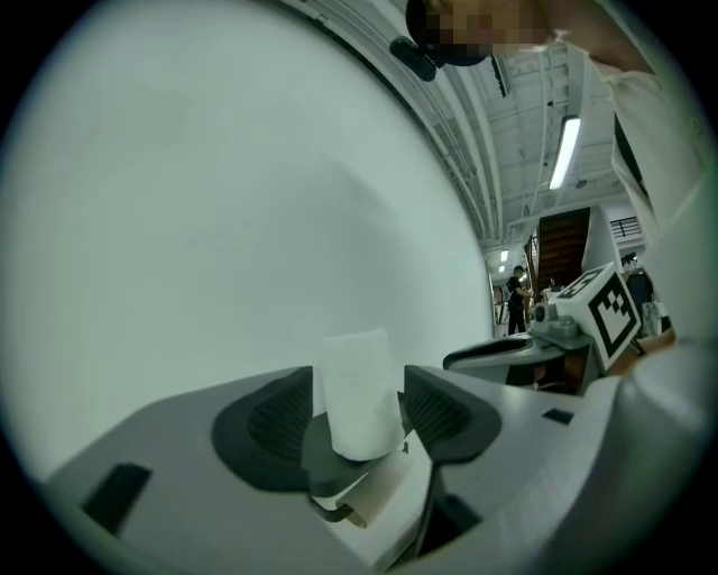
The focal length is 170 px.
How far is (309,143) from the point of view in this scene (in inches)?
9.02

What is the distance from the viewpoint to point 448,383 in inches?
2.37

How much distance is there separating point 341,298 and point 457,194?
2.190m

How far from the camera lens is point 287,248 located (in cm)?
18.4

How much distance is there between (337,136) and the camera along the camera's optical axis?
0.939ft

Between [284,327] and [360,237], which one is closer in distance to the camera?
[284,327]

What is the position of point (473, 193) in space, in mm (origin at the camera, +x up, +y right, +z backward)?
(1192, 1490, -1813)

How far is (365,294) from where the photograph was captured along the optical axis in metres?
0.268

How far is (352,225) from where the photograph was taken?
274 millimetres

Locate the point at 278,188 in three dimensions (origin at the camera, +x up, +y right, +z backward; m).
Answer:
(0.121, -0.102, -0.183)

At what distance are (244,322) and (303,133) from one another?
306mm

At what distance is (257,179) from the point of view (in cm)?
16.3

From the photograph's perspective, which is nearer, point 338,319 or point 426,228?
point 338,319

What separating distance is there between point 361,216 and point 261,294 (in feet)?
0.725

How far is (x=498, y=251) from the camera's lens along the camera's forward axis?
342.2 centimetres

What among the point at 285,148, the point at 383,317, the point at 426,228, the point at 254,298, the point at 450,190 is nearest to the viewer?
the point at 254,298

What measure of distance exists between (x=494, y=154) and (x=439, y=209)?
1.200 metres

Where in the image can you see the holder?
(327, 456)

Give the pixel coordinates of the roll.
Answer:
(357, 393)
